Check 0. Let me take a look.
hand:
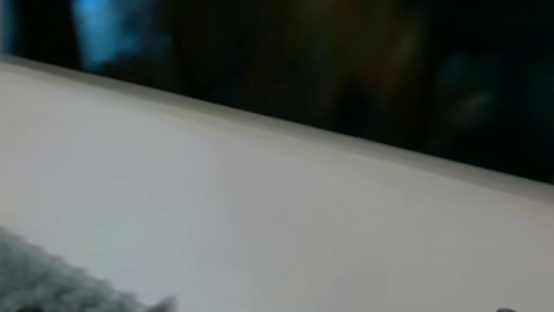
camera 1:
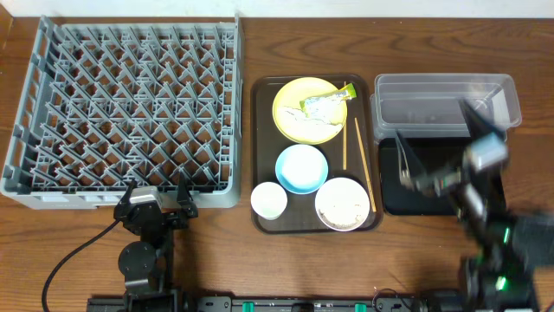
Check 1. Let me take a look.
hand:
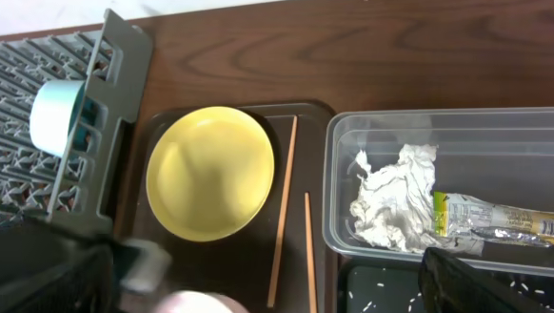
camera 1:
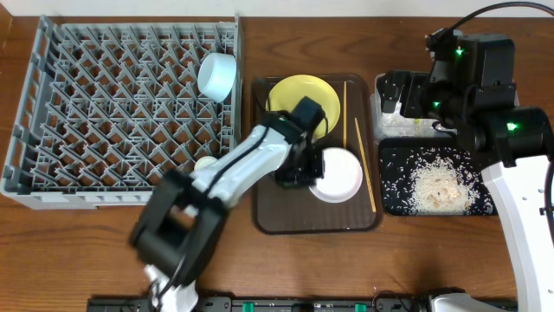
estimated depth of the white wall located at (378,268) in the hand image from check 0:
57.8 cm
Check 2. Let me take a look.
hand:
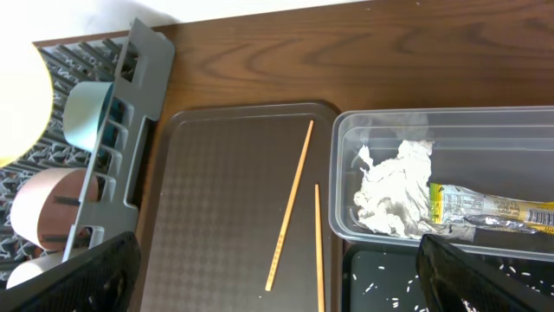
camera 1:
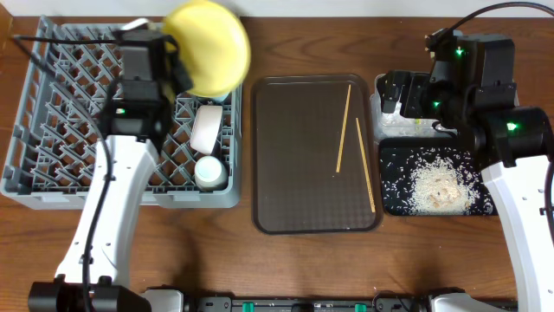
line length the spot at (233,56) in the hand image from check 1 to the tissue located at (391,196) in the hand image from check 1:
31.1 cm
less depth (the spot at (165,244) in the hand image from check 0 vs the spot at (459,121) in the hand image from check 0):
The spot at (459,121) in the hand image from check 0
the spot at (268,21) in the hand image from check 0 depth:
67.6 cm
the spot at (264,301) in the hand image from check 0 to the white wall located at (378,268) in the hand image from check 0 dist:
18.6 cm
